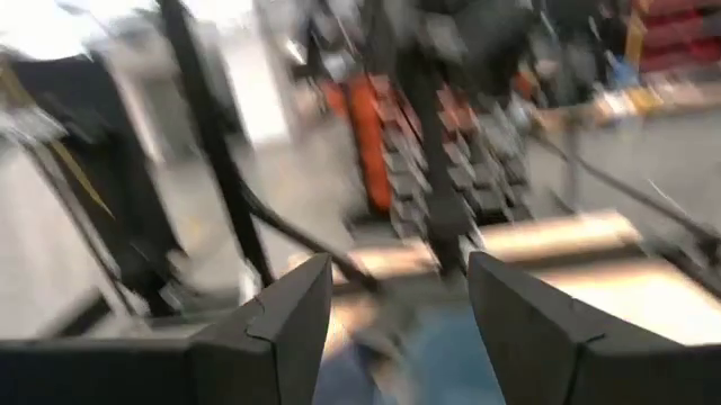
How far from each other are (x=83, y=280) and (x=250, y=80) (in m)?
3.837

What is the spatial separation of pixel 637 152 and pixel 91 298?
4.772 meters

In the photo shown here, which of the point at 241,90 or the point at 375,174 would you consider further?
the point at 241,90

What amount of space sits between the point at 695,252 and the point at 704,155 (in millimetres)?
3554

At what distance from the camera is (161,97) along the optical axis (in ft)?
16.712

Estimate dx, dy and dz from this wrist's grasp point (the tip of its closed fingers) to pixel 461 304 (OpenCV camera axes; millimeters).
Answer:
(150, 139, 469)

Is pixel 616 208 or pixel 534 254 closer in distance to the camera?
pixel 534 254

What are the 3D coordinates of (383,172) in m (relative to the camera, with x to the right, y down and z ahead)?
(0.180, -0.267, 2.908)

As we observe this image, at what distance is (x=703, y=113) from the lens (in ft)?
13.681

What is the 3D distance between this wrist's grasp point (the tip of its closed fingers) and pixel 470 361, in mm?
389

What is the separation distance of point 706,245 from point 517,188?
1830 millimetres

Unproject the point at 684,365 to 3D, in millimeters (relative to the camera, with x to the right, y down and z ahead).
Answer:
(37, 18, 41)

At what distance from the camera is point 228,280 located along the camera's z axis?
9.190ft

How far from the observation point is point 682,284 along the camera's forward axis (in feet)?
1.876

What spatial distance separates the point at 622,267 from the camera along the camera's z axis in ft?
2.085

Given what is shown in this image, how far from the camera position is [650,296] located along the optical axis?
56.1 cm

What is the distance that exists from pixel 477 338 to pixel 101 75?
320.2 centimetres

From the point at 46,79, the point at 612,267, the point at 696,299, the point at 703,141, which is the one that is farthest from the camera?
the point at 703,141

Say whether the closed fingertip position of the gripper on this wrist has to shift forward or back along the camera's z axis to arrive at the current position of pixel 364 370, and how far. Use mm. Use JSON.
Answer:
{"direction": "forward", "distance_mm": 391}

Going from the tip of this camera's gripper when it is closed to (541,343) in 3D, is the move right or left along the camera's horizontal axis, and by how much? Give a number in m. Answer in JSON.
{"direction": "right", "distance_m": 0.024}

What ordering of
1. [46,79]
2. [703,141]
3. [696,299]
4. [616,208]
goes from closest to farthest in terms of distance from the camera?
[696,299], [46,79], [616,208], [703,141]

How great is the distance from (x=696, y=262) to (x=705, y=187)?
9.431 feet

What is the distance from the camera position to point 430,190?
0.620 metres

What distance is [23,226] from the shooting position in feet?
6.622

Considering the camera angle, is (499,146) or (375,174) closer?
(499,146)

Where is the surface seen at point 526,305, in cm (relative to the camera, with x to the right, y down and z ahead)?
(3.3, 2.0, 7.2)

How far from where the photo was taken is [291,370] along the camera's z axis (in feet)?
0.218
